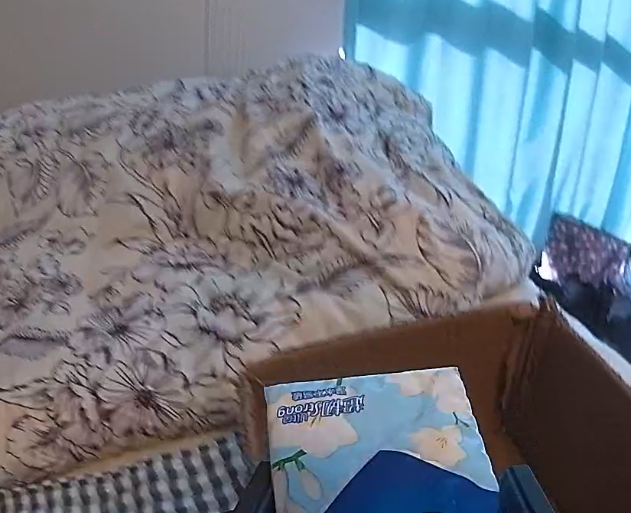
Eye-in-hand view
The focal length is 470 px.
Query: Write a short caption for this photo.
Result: Floral tissue pack held over a box
Query: camera to the spot at pixel (x=27, y=400) distance pls
Measure in millimetres. Return JSON.
Result: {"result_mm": 375}
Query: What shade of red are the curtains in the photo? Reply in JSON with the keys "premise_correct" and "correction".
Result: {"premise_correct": false, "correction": "The curtains are light blue or turquoise, not red."}
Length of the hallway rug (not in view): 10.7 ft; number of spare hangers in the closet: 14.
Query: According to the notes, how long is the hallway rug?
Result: The hallway rug is 10.7 ft long.
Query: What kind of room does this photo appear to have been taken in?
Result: It appears to be a bedroom.
Query: Which is nearer to us in this shot, the spot at pixel (x=165, y=135) or the open cardboard box at pixel (x=570, y=403)? Return JSON.
Result: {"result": "open cardboard box at pixel (x=570, y=403)"}
